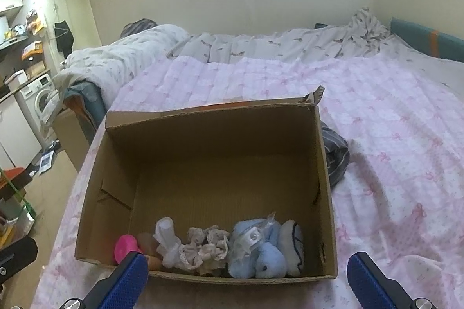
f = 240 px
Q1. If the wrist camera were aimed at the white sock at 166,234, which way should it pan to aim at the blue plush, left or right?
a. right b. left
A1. a

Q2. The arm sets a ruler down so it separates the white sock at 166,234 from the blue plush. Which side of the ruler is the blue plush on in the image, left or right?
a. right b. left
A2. a

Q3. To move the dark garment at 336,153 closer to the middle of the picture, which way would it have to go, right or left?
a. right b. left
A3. b

